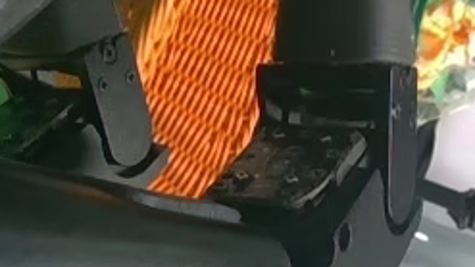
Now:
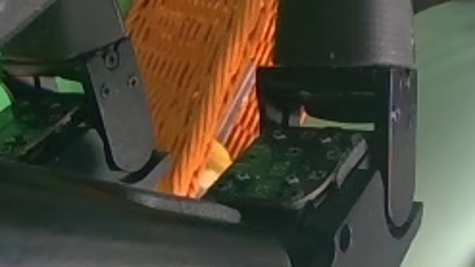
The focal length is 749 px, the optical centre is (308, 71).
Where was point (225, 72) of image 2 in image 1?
[146, 39]
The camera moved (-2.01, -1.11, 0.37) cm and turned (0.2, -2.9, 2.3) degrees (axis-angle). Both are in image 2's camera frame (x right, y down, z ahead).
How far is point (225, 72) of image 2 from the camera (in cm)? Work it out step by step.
Same point in image 1: (146, 39)
Lens distortion: small
With the camera's turn undone = (146, 39) rotated by (-0.2, 2.9, -2.3) degrees = (184, 48)
Disparity in x = 184 - 225 = -41 px
Pixels from centre = 184 - 308 = -124 px
Depth = (focal length × move right - pixels from centre × move ahead) / disparity = (749 × (-2.01) - (-124) × 0.37) / (-41) = (-1505.49 - (-45.88)) / (-41) = -1459.61 / (-41) = 35.6 cm
